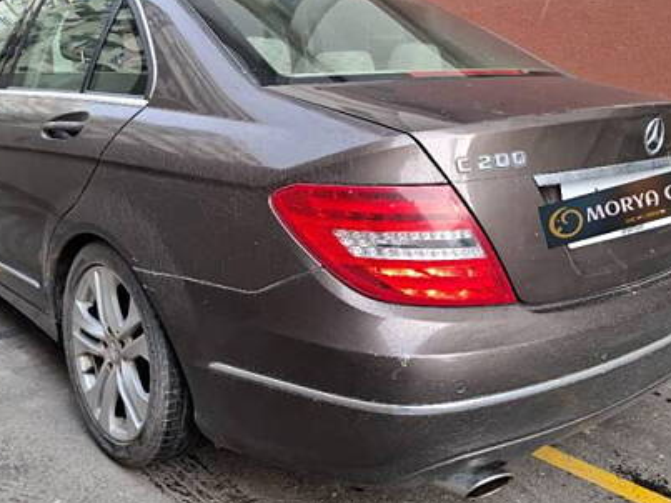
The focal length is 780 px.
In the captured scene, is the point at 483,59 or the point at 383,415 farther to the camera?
the point at 483,59

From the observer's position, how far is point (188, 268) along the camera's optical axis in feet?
6.89

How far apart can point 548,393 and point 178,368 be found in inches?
40.4

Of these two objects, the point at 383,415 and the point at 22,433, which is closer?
the point at 383,415

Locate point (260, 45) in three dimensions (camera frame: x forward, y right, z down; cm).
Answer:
(234, -23, -62)

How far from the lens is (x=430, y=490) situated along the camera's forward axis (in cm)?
255

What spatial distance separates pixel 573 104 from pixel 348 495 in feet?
4.43

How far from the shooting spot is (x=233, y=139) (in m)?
2.05

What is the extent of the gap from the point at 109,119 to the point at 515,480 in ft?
5.83

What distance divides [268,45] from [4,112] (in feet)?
4.49

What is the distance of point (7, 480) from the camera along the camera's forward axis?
98.0 inches

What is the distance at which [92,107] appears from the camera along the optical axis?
259cm

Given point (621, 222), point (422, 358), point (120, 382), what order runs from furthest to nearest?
point (120, 382) → point (621, 222) → point (422, 358)

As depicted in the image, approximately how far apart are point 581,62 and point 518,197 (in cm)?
414

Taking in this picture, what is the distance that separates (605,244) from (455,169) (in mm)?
520

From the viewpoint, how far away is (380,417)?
181cm

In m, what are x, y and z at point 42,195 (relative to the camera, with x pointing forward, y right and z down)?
(2.78, -1.07, -0.20)

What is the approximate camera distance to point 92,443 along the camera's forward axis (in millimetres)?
2730

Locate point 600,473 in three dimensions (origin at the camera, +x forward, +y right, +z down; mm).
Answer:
(2715, 876, 739)

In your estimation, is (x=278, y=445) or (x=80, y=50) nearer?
(x=278, y=445)

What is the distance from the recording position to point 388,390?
1787mm

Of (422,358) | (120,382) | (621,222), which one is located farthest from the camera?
(120,382)

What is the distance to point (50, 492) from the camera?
244cm
